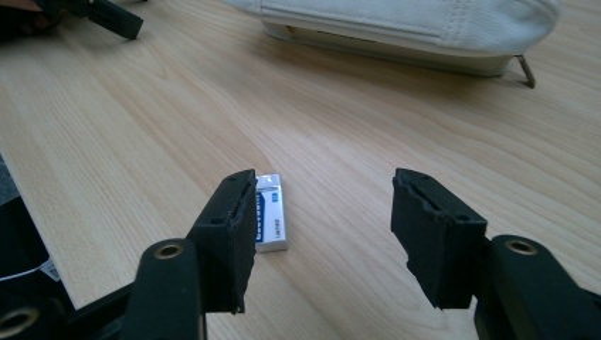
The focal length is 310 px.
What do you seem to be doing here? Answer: Probably reaching to pick something up
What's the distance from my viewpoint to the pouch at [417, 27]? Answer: 17.2 centimetres
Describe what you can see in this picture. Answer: Two black gripper jaws are open above a light wood-grain table with a small white and blue block near the left jaw and a pale, stitched object at the top of the view.
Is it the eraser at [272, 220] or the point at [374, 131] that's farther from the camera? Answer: the point at [374, 131]
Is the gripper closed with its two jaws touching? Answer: No, the two jaws are apart.
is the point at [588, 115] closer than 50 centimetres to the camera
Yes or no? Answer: yes
